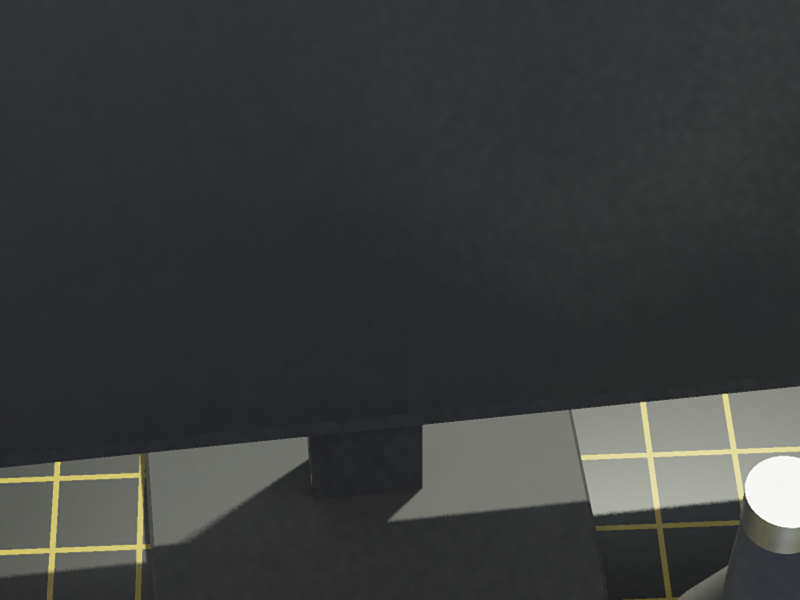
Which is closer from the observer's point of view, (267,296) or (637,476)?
(267,296)

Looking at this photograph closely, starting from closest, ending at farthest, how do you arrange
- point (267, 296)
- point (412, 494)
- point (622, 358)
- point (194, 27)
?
point (194, 27), point (267, 296), point (622, 358), point (412, 494)

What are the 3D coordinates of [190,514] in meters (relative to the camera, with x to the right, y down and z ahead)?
(-0.104, 0.107, 1.163)

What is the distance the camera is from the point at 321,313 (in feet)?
3.401

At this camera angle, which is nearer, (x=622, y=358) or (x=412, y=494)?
(x=622, y=358)

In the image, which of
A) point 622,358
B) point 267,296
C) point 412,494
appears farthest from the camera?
point 412,494

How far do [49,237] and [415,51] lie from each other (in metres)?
0.179

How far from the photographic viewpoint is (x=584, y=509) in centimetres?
116.3

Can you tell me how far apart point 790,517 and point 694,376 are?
0.978 ft

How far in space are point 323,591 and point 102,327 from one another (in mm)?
193

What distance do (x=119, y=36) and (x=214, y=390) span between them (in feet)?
0.758

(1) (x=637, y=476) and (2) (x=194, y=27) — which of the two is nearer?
(2) (x=194, y=27)

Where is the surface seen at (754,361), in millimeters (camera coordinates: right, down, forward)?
(168, 29, 1104)

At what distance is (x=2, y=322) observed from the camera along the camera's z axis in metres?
1.015

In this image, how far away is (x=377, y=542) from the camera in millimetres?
1152

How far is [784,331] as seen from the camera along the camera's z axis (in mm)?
1088

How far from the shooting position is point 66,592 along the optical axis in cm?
114.7

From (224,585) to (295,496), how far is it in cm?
6.2

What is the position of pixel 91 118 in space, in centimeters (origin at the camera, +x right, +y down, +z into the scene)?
(-12.2, -7.2, 92.3)

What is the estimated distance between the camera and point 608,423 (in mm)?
1208

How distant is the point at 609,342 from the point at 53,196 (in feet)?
0.904

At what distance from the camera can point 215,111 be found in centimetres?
92.8

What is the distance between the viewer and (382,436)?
113.3 centimetres
